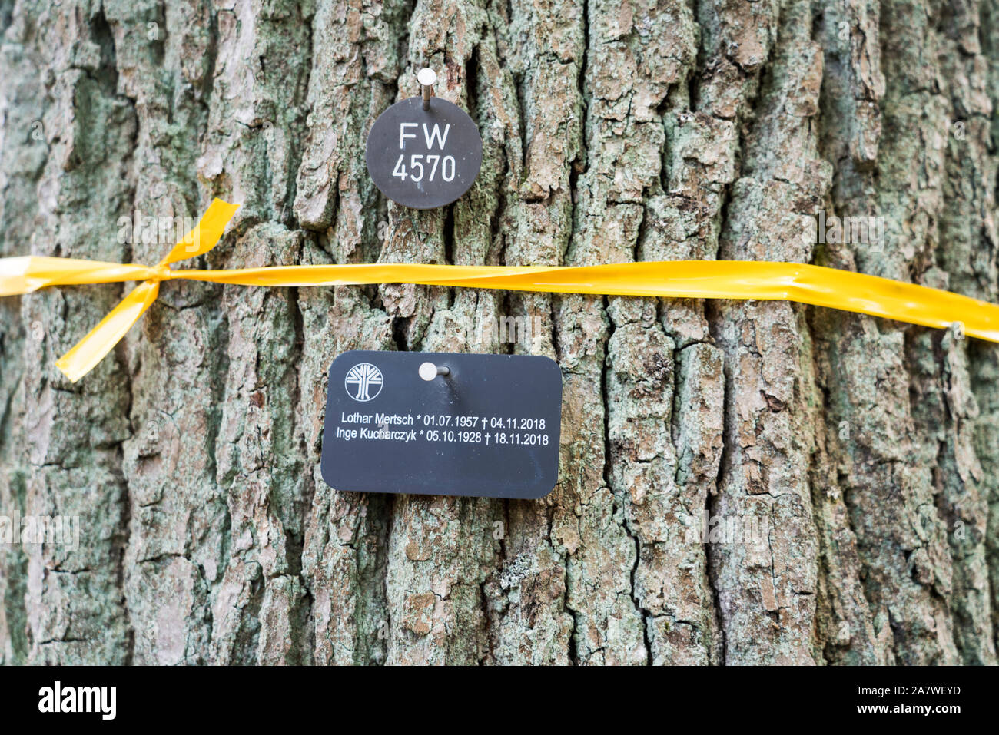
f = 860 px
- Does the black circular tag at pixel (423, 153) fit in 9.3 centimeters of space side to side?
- yep
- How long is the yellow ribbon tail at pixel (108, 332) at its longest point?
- 5.9 centimeters
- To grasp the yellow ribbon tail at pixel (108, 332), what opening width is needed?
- 1.1 centimeters
